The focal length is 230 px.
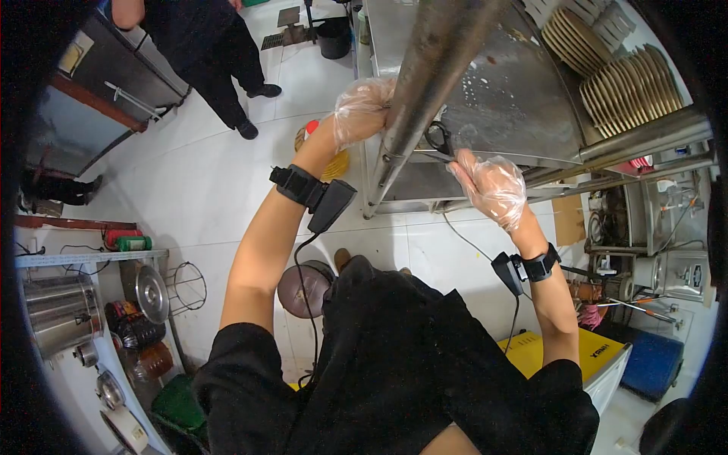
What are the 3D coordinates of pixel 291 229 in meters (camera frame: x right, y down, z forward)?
(-0.095, -0.006, 0.270)

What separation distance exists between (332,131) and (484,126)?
0.238m

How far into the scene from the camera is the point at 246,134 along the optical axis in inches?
49.35

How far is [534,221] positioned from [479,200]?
0.295 feet

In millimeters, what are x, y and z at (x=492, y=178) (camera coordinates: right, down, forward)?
(150, -69, 252)

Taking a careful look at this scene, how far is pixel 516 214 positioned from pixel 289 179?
0.934ft

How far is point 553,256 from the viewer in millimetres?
249

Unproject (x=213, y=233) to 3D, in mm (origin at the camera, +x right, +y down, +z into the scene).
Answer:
(-1032, -9, 1285)

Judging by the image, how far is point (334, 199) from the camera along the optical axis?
0.898 ft

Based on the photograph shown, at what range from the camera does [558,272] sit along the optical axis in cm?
24.1

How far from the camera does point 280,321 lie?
1.270 metres

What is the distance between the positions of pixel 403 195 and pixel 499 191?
19.03 inches

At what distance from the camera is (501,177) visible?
0.250m

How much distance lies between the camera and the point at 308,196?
269 mm

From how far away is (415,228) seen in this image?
4.467ft

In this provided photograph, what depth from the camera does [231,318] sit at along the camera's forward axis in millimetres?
206
